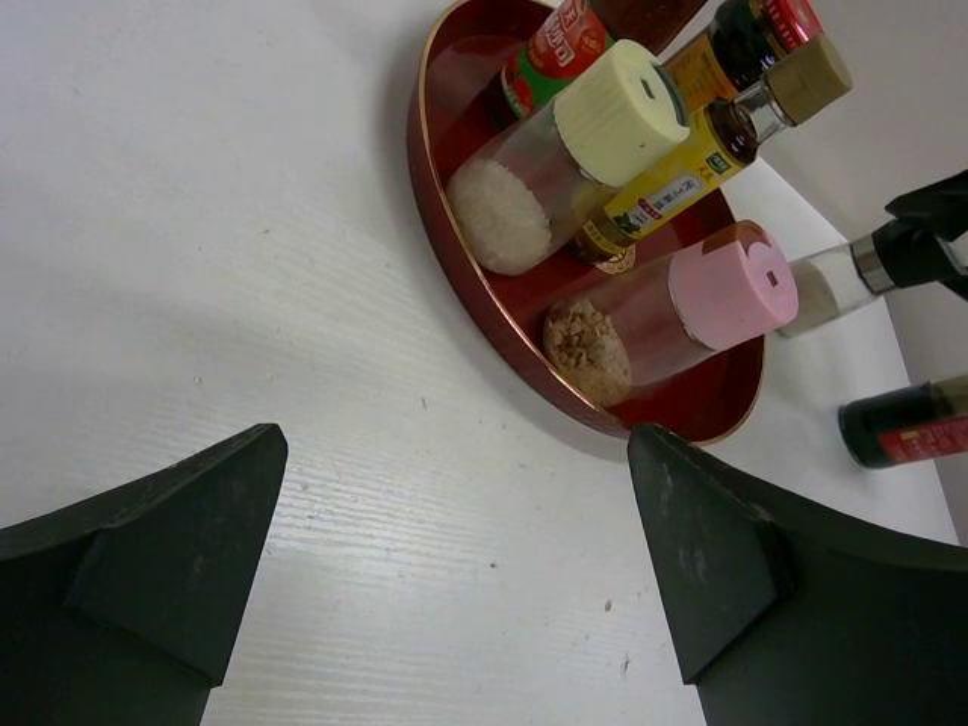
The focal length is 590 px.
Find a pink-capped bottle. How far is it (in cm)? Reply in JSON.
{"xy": [654, 321], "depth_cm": 26.3}
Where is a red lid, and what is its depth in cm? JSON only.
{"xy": [791, 26], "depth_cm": 30.9}
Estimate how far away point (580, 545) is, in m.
0.28
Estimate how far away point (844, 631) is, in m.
0.06
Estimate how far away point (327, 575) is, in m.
0.20
